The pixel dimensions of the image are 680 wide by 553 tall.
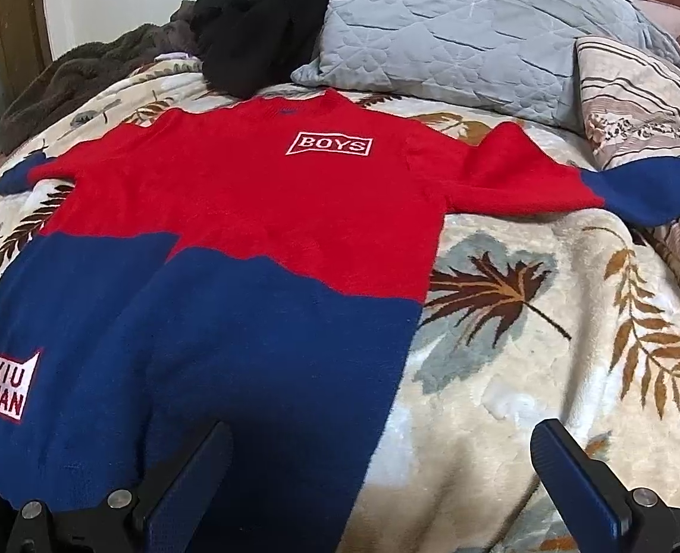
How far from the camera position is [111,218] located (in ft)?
0.960

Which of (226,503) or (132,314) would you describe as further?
(132,314)

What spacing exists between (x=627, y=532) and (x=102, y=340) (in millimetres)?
243

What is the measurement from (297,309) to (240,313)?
0.032 metres

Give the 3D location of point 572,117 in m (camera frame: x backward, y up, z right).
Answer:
(-0.450, 0.262, 0.351)

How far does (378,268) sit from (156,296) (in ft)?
0.451

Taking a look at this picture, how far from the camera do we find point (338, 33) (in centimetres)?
47.7

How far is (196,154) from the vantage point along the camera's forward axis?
37.2 cm

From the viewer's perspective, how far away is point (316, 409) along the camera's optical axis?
0.165m

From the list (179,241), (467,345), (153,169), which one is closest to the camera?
(467,345)

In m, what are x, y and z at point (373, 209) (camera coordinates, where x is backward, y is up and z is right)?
(-0.286, 0.053, 0.026)

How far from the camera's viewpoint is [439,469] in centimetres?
15.0

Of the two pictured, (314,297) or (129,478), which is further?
(314,297)

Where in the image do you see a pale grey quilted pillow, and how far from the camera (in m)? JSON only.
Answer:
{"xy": [463, 27], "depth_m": 0.443}

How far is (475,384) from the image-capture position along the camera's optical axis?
17.7cm

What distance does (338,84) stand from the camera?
52.3 cm

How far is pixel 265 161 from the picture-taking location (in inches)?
14.22

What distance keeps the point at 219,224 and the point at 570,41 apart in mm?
590
